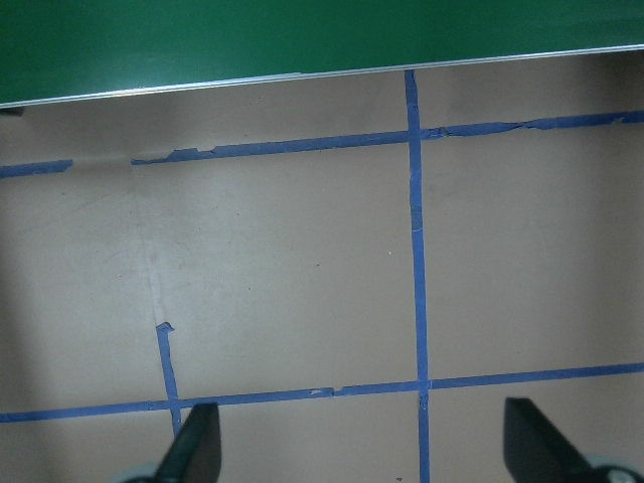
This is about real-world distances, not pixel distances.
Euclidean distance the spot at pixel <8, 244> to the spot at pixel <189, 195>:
7 in
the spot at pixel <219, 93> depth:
16 in
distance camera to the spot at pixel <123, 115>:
16 in
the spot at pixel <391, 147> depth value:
16 in
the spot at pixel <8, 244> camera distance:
17 in
